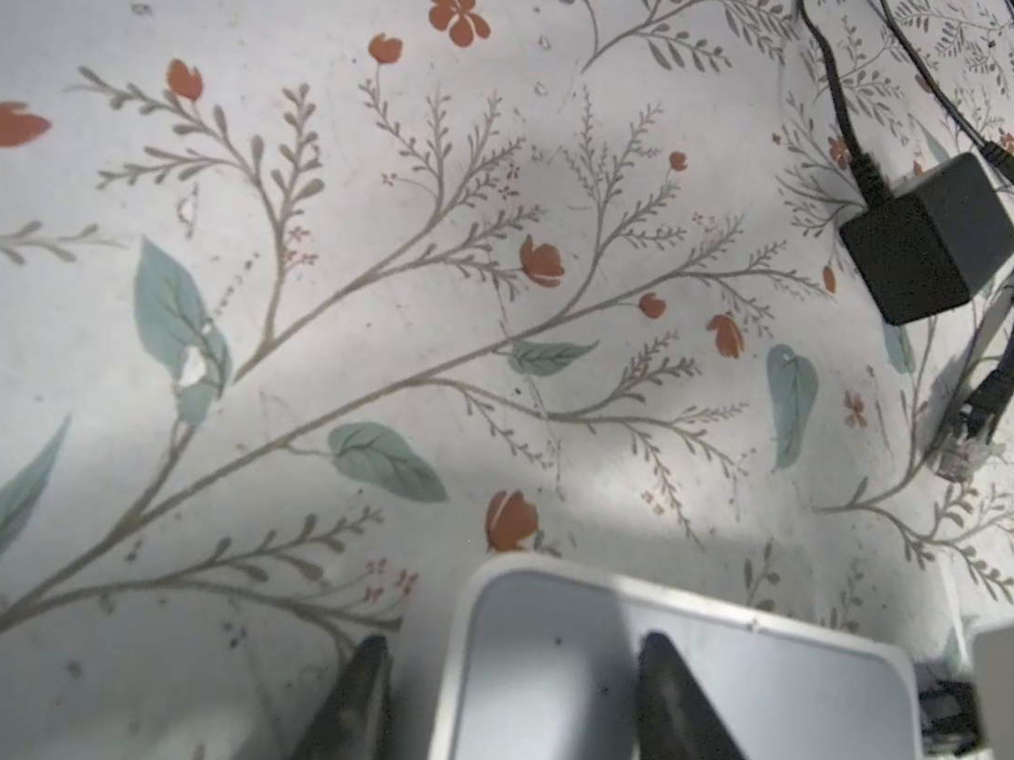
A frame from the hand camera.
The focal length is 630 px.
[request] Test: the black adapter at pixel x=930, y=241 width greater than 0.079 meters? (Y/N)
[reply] N.
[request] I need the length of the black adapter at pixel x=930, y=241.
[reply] 0.051 meters.
